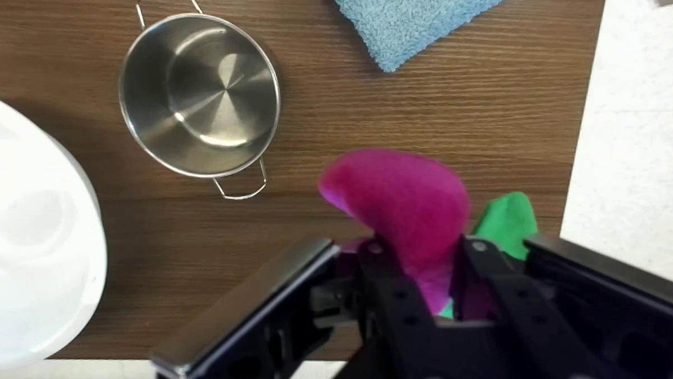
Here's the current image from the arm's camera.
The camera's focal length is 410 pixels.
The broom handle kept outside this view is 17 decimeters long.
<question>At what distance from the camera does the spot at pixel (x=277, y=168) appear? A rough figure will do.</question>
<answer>Somewhere near 325 millimeters.</answer>
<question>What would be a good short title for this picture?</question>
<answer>Robot Gripper Above a Wooden Tabletop</answer>
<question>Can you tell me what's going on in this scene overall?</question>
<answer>A black gripper is over a brown wooden surface, with a soft pink item at its fingers and something green and fuzzy beside it. A shiny metal pot with two wire handles, a white round dish and a blue cloth are set around the surface.</answer>
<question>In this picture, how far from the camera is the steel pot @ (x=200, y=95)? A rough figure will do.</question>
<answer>About 304 millimeters.</answer>
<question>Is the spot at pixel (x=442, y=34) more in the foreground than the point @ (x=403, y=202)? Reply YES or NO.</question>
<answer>NO</answer>
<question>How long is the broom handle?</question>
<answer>17 decimeters</answer>
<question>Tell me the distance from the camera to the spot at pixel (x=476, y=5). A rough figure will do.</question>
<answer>Close to 283 millimeters.</answer>
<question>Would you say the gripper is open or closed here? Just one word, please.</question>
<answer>Closed</answer>
